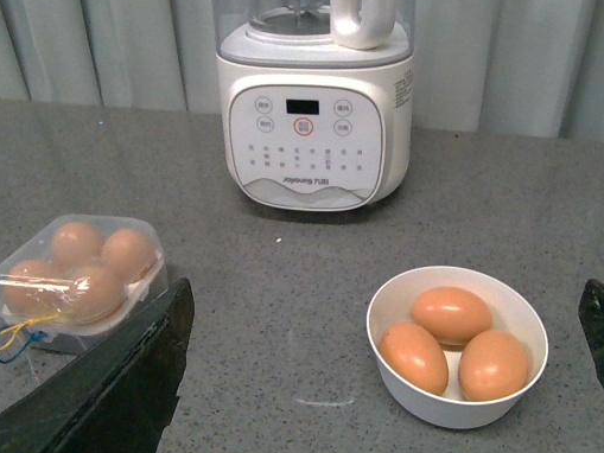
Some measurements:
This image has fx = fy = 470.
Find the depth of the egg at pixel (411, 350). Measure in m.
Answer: Roughly 0.313 m from the viewpoint.
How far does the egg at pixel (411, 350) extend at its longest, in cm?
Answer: About 5.1 cm.
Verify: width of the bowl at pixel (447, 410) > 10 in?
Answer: no
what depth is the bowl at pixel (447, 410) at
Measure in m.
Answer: It's about 0.287 m away.
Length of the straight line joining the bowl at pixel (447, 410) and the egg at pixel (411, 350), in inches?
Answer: Just about 1.7 in.
